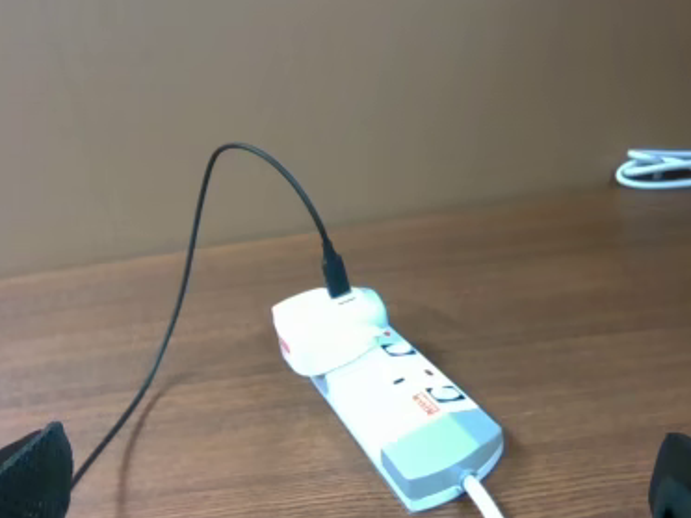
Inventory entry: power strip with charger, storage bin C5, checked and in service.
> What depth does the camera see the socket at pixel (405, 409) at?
33.9 centimeters
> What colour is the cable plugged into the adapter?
Black
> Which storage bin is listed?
C5
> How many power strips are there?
Just one
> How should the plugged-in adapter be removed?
Grip its body, not the cable
